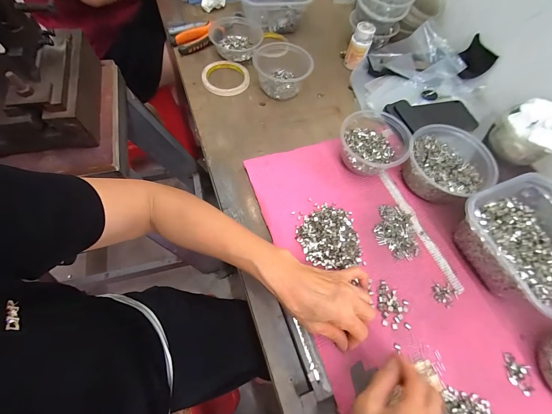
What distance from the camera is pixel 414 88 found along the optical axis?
557mm

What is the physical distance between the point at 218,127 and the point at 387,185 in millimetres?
327

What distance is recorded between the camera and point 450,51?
57.5 centimetres

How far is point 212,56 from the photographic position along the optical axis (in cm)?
55.8

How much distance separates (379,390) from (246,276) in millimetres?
202

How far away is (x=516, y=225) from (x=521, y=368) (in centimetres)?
20.3

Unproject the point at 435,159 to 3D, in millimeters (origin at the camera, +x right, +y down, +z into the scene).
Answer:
(268, -80, 427)

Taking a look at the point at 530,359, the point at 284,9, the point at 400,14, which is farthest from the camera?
the point at 284,9

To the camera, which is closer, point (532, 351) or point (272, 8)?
point (532, 351)

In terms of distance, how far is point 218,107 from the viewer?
509 mm

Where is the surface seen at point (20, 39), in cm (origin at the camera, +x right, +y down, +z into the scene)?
(-38.9, -25.6, 38.8)

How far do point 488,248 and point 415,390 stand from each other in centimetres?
22.0

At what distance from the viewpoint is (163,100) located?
3.408 ft

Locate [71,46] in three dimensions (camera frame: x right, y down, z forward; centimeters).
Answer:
(-38.8, -30.4, 48.3)

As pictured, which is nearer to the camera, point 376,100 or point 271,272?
point 271,272

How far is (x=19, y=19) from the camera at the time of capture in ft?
1.23

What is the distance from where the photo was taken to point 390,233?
0.40 metres

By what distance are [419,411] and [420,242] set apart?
9.14 inches

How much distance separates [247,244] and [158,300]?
340 mm

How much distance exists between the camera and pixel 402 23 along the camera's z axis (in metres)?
0.58

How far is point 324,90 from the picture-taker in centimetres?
56.1

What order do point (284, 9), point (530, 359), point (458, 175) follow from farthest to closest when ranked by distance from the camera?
point (284, 9), point (458, 175), point (530, 359)

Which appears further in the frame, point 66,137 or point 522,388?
point 66,137
